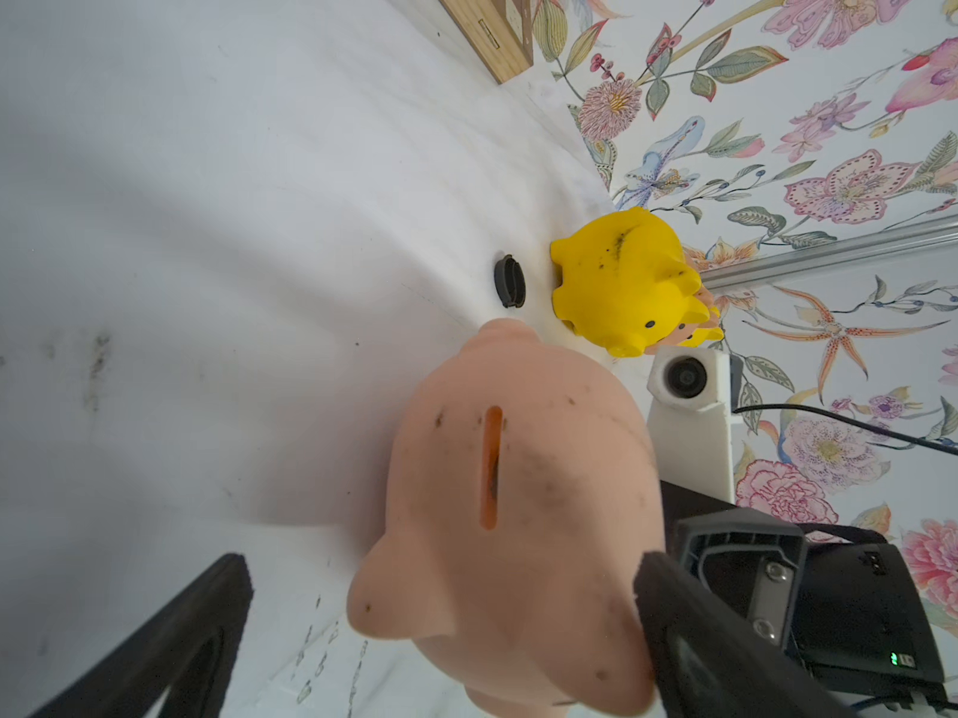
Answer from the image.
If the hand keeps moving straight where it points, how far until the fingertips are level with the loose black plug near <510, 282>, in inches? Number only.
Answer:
8.2
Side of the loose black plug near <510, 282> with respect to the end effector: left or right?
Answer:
right
